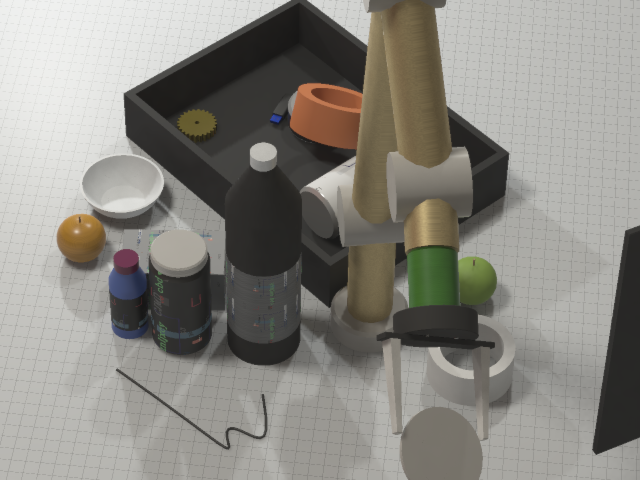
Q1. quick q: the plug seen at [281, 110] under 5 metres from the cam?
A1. Yes.

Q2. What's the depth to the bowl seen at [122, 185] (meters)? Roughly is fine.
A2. 3.1

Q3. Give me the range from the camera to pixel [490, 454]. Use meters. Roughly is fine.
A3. 2.8

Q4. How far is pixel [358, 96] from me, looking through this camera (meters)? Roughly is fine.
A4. 3.1

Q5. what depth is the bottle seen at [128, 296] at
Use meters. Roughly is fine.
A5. 2.9

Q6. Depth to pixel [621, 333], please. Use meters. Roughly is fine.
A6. 2.5

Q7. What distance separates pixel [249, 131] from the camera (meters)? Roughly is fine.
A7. 3.2

